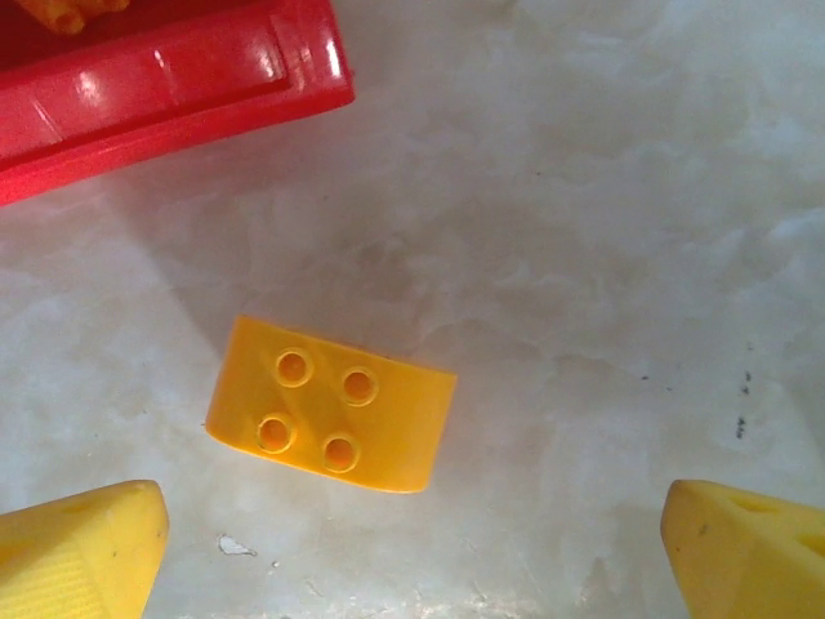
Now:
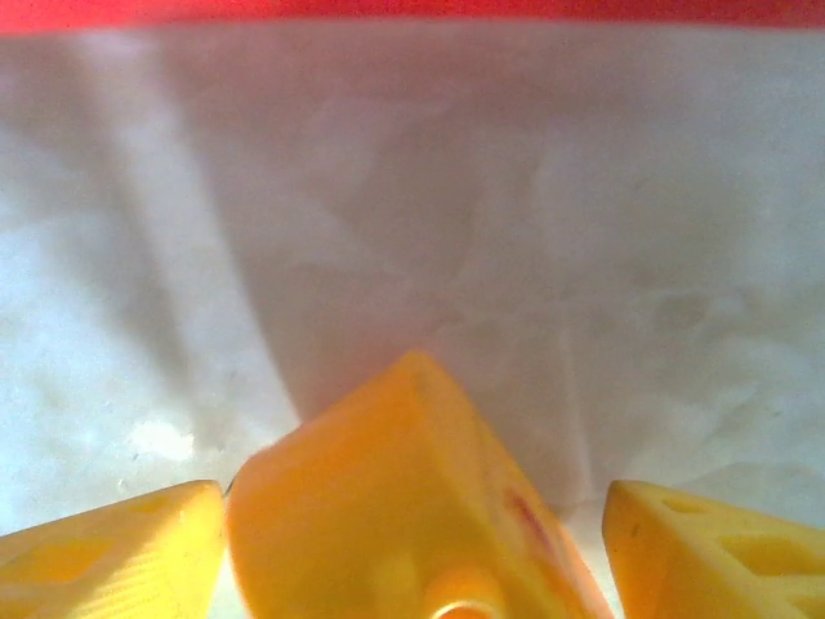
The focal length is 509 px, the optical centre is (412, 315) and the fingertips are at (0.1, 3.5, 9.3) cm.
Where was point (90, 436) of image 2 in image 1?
[68, 432]
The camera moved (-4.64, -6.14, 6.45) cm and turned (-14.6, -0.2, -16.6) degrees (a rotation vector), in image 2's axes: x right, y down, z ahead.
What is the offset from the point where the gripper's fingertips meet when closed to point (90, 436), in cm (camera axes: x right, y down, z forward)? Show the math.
In image 1: (68, 432)
Lens distortion: small
Without the rotation = (68, 432) rotated by (14.6, 0.2, 16.6) degrees = (71, 200)
Disparity in y = 200 - 436 = -236 px
Pixels from centre = 200 - 315 = -115 px
Depth = (focal length * move down - pixels from centre * move ahead) / disparity = (509 * (-6.14) - (-115) * 6.45) / (-236) = (-3125.26 - (-741.75)) / (-236) = -2383.51 / (-236) = 10.1 cm
Right of the camera = (x - centre x) * depth / focal length = (90 - 412) * 10.1 / 509 = -6.4 cm
Down from the camera = (y - centre y) * depth / focal length = (436 - 315) * 10.1 / 509 = 2.4 cm
Offset = (right, down, depth) - fingertips = (-6.4, 2.4, 10.1) - (0.1, 3.5, 9.3) = (-6.5, -1.1, 0.8) cm
Between the fingers? no
